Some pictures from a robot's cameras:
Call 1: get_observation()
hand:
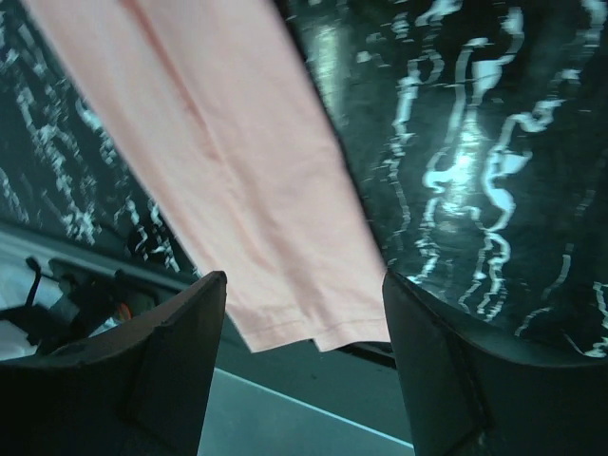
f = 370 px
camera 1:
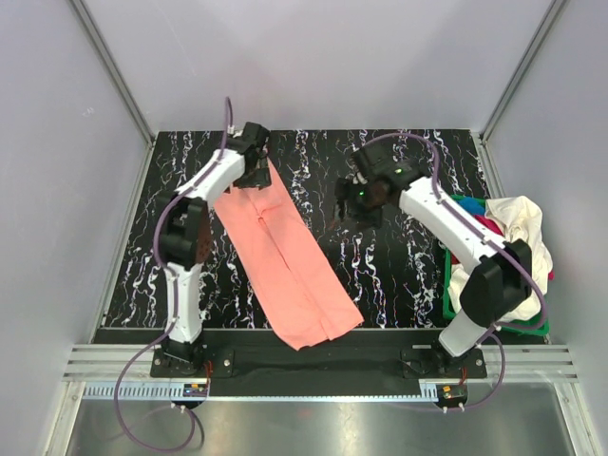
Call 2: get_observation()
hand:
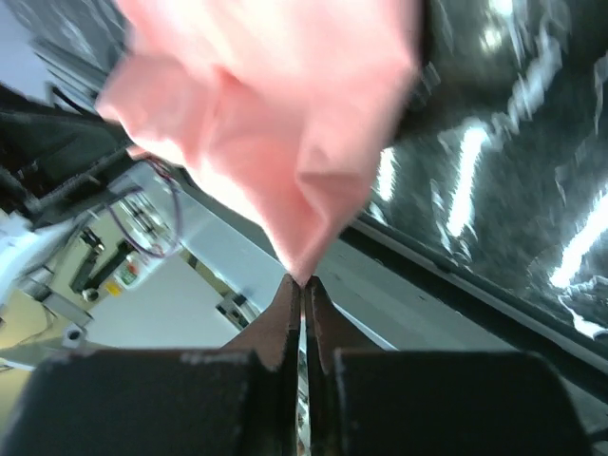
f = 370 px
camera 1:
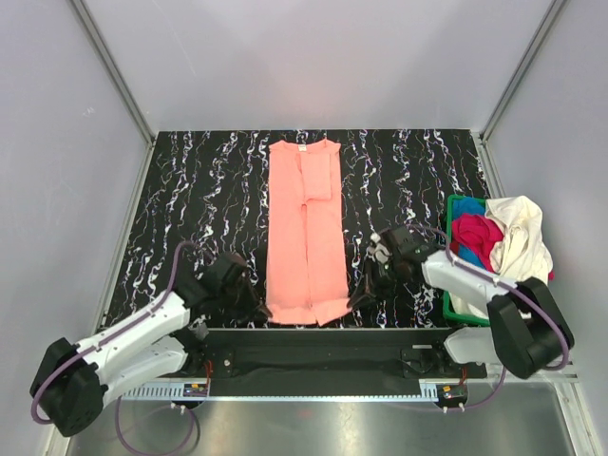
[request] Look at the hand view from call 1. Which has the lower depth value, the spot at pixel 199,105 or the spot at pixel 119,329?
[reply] Comparing the spot at pixel 199,105 and the spot at pixel 119,329, the smaller distance from the camera belongs to the spot at pixel 119,329.
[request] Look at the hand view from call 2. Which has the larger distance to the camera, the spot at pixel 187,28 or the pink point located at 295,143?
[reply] Depth comparison of the spot at pixel 187,28 and the pink point located at 295,143: the farther is the spot at pixel 187,28.
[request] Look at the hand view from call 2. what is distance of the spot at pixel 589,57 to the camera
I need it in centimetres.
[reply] The depth at the spot at pixel 589,57 is 8.8 centimetres.
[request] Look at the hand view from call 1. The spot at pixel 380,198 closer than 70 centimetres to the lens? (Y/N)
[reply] Y.
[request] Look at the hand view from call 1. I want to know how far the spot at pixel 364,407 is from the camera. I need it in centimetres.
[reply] The spot at pixel 364,407 is at a depth of 44.6 centimetres.
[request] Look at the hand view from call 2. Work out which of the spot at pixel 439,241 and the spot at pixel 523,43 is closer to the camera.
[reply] Looking at the spot at pixel 439,241 and the spot at pixel 523,43, the camera sits closer to the spot at pixel 523,43.
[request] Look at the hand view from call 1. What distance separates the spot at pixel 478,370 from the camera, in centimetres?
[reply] Seen from the camera, the spot at pixel 478,370 lies at a depth of 6.9 centimetres.
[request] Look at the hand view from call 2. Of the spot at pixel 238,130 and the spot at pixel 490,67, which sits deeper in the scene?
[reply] Of the pair the spot at pixel 238,130 and the spot at pixel 490,67, the one farther out is the spot at pixel 238,130.
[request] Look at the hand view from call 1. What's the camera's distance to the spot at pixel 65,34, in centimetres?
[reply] The spot at pixel 65,34 lies at roughly 33.6 centimetres from the camera.
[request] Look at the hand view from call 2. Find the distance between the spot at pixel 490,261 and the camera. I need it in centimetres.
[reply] In camera coordinates, the spot at pixel 490,261 has a depth of 16.4 centimetres.
